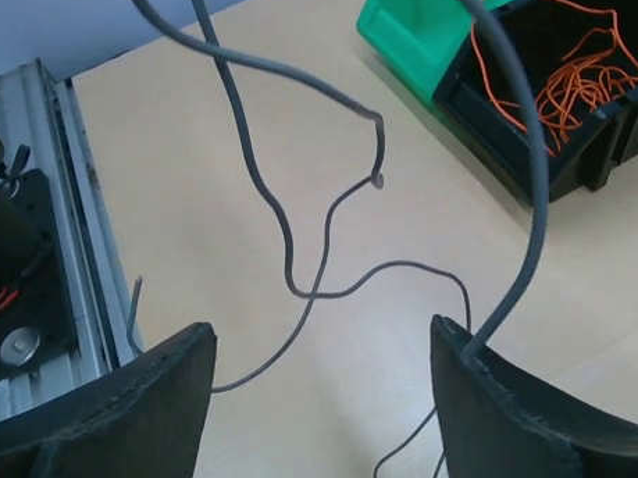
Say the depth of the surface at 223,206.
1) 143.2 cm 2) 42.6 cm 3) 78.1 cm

2

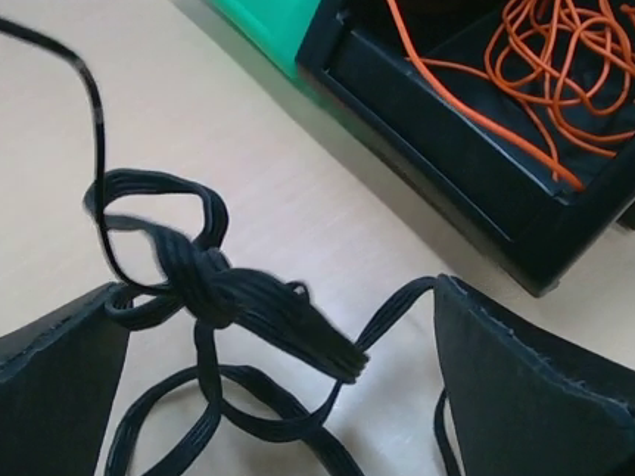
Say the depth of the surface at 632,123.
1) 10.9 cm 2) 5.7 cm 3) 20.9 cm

3

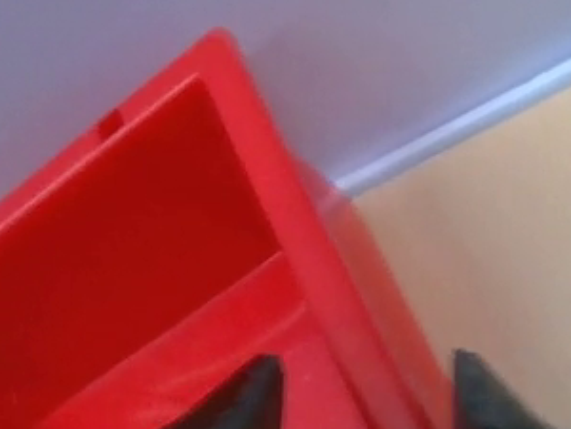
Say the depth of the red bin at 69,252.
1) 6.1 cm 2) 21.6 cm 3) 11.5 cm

2

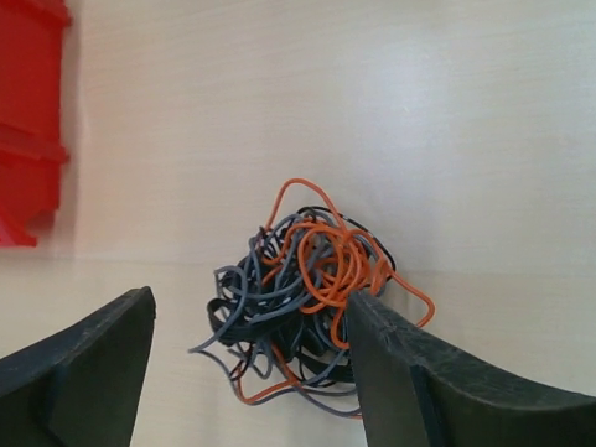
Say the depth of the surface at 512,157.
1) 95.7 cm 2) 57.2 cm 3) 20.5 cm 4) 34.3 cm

3

